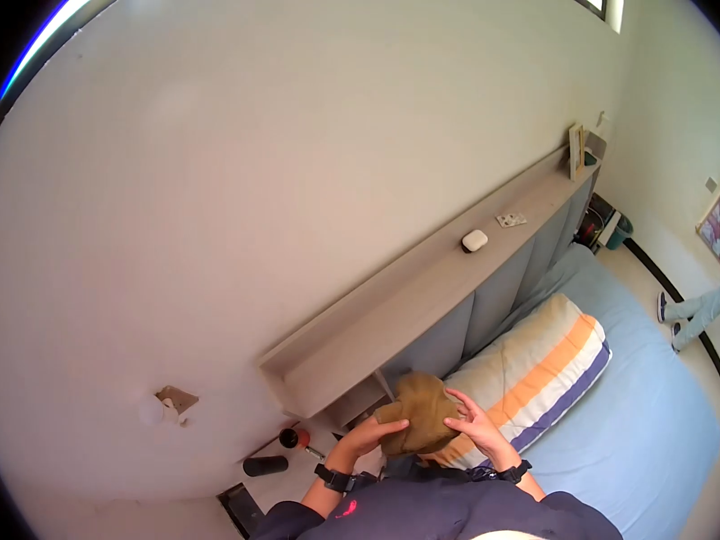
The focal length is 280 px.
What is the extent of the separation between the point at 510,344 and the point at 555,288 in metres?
0.43

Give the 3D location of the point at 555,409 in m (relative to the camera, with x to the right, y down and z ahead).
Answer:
(0.638, 0.450, 0.655)

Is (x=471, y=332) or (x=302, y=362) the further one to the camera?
(x=471, y=332)

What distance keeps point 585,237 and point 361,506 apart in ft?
5.28

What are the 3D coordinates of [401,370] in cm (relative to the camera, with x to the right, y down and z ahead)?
(9.0, 22.4, 58.7)

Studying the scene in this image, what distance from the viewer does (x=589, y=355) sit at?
66.7 cm

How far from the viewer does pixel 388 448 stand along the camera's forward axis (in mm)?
431

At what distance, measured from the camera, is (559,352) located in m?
0.70

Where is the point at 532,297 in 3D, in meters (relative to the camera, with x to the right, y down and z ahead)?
(0.696, 0.101, 0.961)

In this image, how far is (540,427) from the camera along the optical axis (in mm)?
645

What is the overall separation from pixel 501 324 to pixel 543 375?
0.27 metres

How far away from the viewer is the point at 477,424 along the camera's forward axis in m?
0.39

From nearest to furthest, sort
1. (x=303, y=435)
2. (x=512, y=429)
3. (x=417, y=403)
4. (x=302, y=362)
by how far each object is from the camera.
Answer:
(x=417, y=403)
(x=302, y=362)
(x=512, y=429)
(x=303, y=435)

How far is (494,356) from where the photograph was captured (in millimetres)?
801

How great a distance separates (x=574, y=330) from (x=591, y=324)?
9.5 centimetres

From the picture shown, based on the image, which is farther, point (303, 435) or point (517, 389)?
point (303, 435)

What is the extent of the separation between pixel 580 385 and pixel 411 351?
0.67 metres

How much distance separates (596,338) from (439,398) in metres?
0.73

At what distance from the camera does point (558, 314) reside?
2.579 feet

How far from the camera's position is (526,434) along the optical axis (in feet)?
2.12

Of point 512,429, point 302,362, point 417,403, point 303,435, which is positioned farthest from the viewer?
point 303,435

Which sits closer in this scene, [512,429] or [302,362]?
[302,362]

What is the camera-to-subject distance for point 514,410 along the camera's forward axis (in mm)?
669
